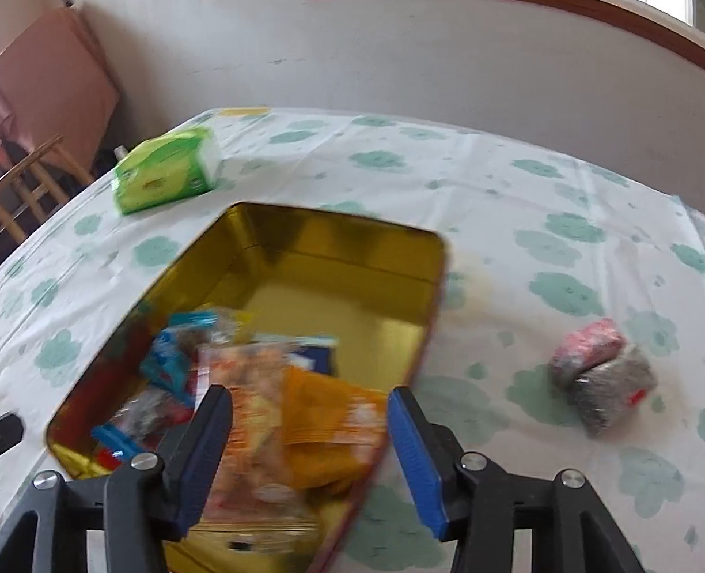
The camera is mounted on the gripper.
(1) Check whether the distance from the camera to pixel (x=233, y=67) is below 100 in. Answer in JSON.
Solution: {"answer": true}
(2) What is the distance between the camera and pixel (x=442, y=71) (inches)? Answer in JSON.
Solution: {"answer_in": 37.3}
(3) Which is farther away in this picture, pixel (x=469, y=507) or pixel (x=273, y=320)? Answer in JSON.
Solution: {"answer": "pixel (x=273, y=320)"}
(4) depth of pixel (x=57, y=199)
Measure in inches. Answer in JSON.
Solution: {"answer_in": 34.4}
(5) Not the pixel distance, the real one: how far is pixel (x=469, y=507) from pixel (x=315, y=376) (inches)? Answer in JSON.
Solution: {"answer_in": 4.4}
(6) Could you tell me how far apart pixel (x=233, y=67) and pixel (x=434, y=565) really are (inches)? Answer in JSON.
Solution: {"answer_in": 64.8}
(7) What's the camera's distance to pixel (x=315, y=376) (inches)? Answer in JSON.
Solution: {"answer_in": 6.6}
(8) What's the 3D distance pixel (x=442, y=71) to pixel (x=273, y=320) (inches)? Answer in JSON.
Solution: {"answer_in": 41.2}
